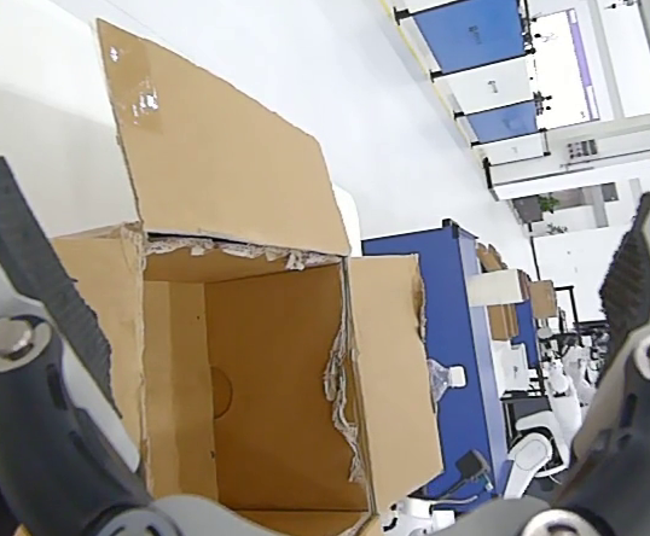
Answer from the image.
Is the separation between point [166, 460] and the camera under 30 cm? (yes/no)
Answer: no
Is the separation between point [273, 98] and the camera under 100 cm? (yes/no)
Answer: no
Is the separation between point [418, 363] and the camera under 100 cm? (yes/no)
Answer: yes
Is the separation between point [328, 373] and the camera under 30 cm? (yes/no)
Answer: no
